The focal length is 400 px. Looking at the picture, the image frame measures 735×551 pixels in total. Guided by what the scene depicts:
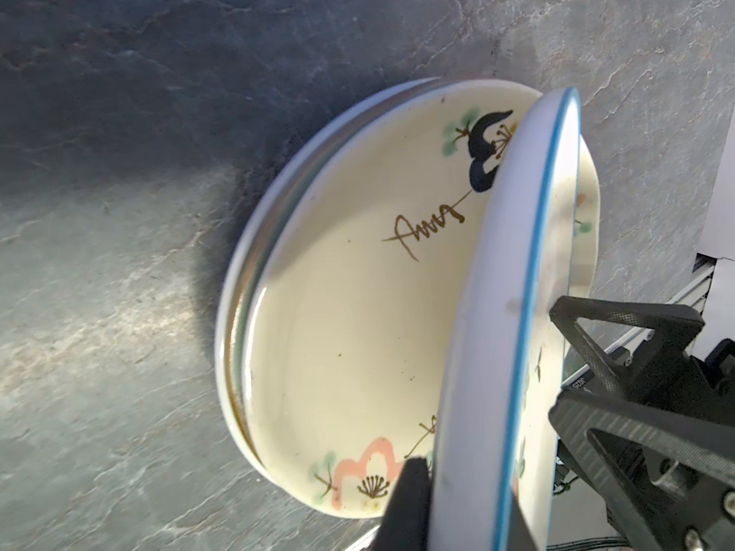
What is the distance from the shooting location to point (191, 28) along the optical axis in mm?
134

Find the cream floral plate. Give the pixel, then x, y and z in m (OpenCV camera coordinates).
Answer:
(359, 303), at (-0.002, 0.010, 0.170)

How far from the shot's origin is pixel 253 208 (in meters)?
0.163

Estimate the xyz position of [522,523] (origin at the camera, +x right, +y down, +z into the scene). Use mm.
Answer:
(27, 40, 68)

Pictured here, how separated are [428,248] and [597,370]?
128mm

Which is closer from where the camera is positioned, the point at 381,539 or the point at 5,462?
the point at 381,539

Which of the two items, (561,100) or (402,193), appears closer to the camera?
(561,100)

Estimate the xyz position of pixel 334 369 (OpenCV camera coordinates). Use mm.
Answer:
(-12, 36, 176)

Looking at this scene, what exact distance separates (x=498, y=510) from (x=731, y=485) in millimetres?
121

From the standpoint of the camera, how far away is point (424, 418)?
0.217 m

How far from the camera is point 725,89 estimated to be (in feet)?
1.053

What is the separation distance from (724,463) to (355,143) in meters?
0.155

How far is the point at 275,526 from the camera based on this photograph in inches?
9.00

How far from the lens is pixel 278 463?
6.36 inches

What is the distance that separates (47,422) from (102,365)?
23mm

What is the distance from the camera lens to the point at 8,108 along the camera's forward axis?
125 millimetres

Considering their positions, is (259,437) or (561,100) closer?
(561,100)

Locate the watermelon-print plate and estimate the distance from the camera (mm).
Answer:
[502,271], 63 mm

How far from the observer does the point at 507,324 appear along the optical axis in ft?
0.198
